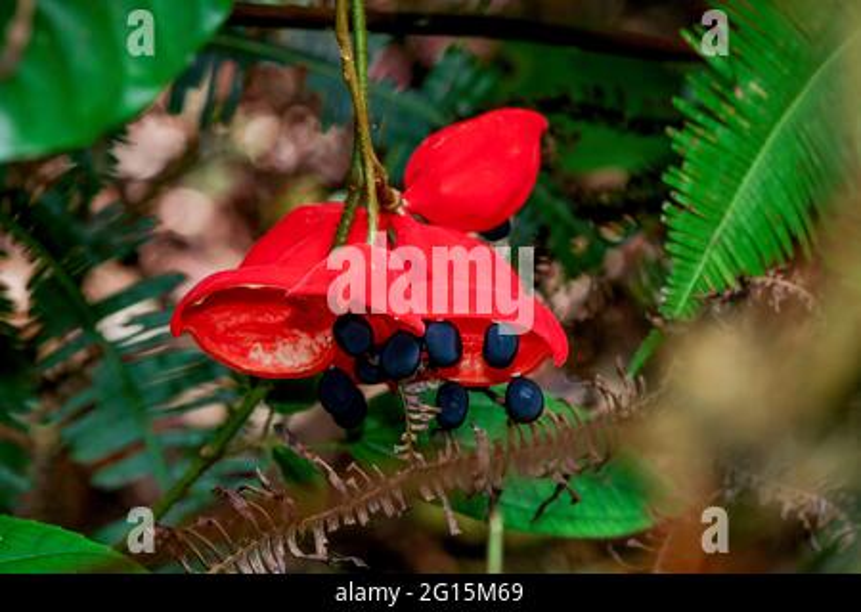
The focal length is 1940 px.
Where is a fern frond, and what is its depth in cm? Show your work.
Position in the image: (383, 494)
Edge pixels: (173, 551), (617, 425)
Span in pixels = sqrt((617 - 173)**2 + (551 - 425)**2) = 462 px
Real span ~ 14.7 cm
Depth = focal length * real span / span in pixels = 1940 * 14.7 / 462 = 61.7 cm
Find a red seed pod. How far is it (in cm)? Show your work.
Position in the image: (278, 301)
Edge pixels: (203, 349), (366, 245)
Span in pixels = sqrt((366 - 203)**2 + (349 - 245)**2) = 193 px
Real span ~ 6.0 cm
Depth = focal length * real span / span in pixels = 1940 * 6.0 / 193 = 60.3 cm
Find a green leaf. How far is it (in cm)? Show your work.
Position in the image: (523, 496)
Edge pixels: (366, 423), (653, 519)
Span in pixels = sqrt((653 - 366)**2 + (519 - 423)**2) = 303 px
Real span ~ 11.6 cm
Depth = focal length * real span / span in pixels = 1940 * 11.6 / 303 = 74.3 cm
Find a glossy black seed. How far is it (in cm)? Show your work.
Position in the image: (341, 398)
Edge pixels: (326, 371), (356, 425)
Span in pixels = sqrt((356 - 326)**2 + (425 - 371)**2) = 62 px
Real span ~ 1.9 cm
Depth = focal length * real span / span in pixels = 1940 * 1.9 / 62 = 59.5 cm
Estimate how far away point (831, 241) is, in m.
0.79
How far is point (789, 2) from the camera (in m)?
0.70
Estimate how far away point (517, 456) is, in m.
0.64
